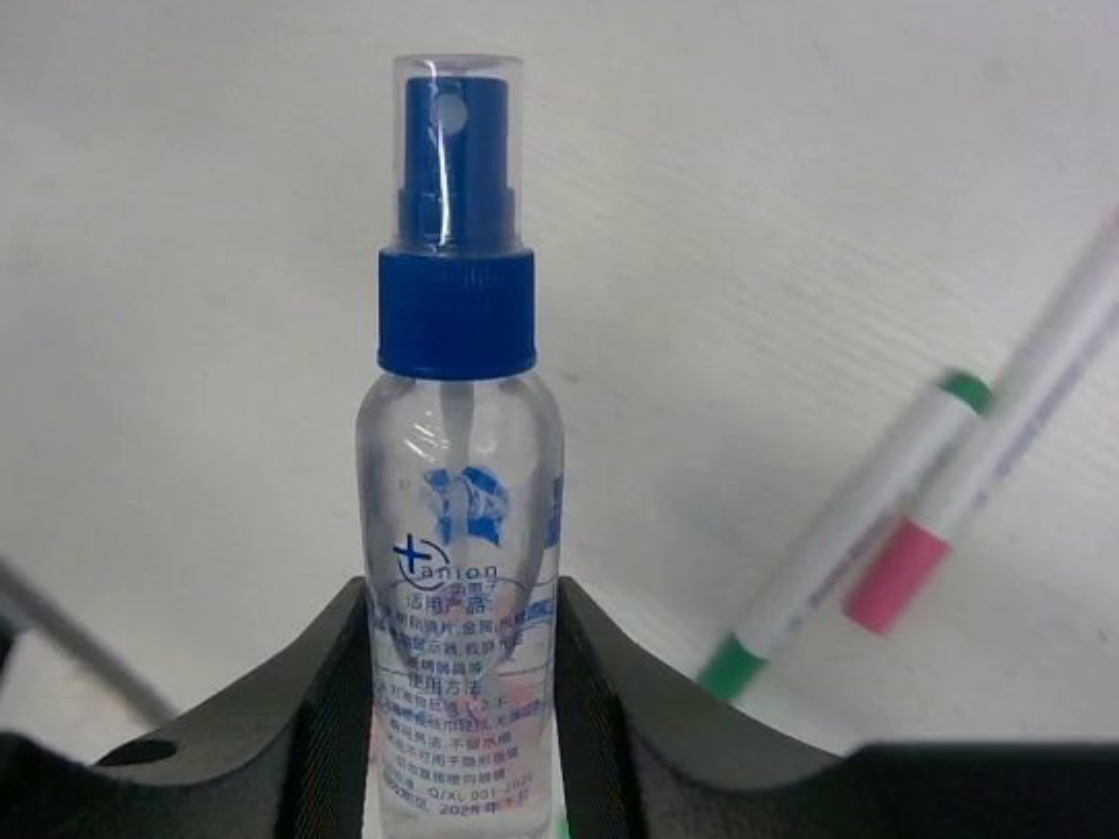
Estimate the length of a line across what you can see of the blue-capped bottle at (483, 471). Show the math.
Actual size ≈ 2.9 cm
Opposite edges: (358, 471), (561, 471)
Apparent size = 561 - 358 = 203 px
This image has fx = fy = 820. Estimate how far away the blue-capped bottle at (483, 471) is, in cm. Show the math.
Depth = focal length · actual size / apparent size = 820 · 2.9 / 203 = 11.7 cm
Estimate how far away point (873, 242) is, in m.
0.198
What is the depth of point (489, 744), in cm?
12.5
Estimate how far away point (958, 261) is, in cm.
19.3
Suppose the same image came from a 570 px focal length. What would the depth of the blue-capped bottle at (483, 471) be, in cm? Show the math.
Depth = focal length · actual size / apparent size = 570 · 2.9 / 203 = 8.1 cm
